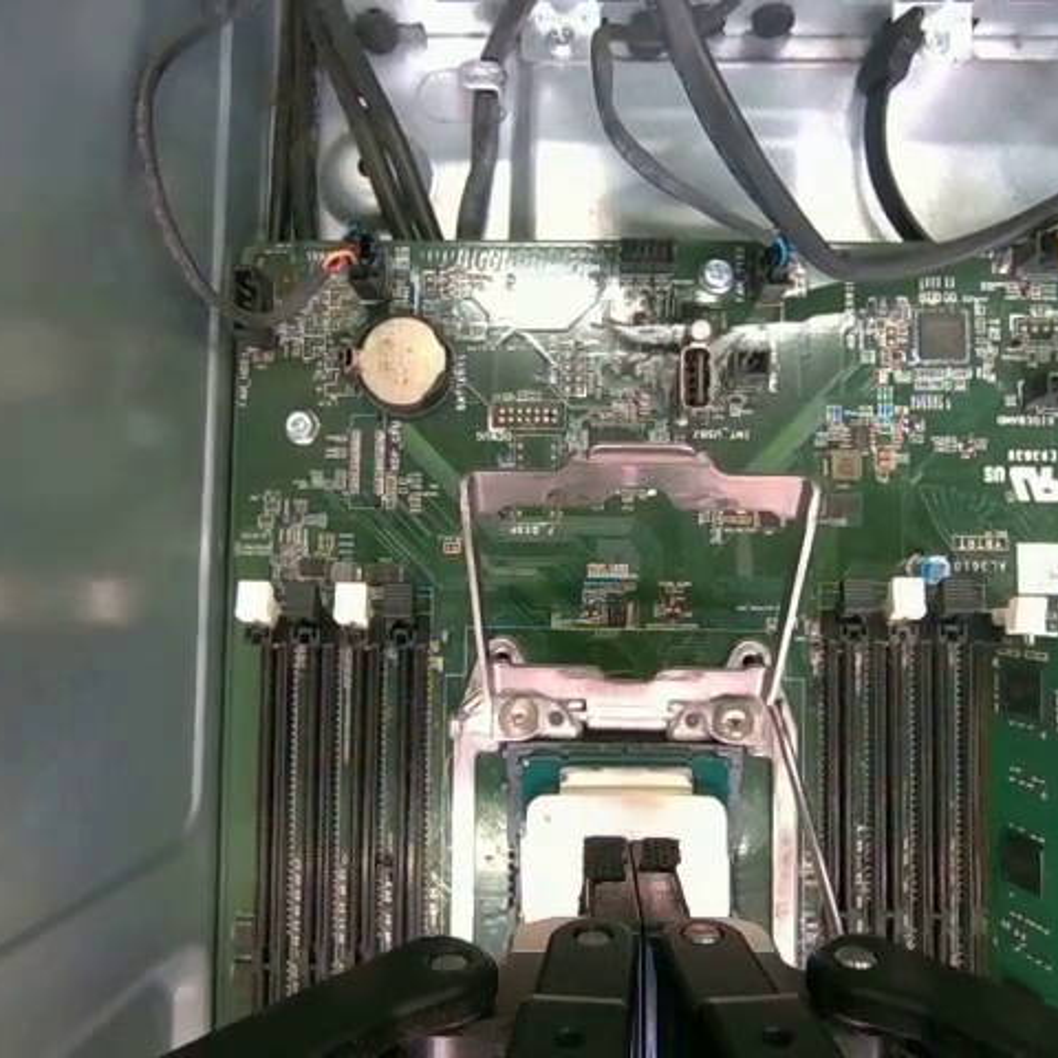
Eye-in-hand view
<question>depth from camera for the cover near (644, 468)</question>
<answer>7.7 in</answer>
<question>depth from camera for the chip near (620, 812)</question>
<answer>7.1 in</answer>
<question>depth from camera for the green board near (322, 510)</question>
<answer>7.8 in</answer>
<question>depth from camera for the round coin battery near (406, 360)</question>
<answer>7.7 in</answer>
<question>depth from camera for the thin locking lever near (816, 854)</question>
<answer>7.5 in</answer>
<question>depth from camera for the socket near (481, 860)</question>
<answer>7.5 in</answer>
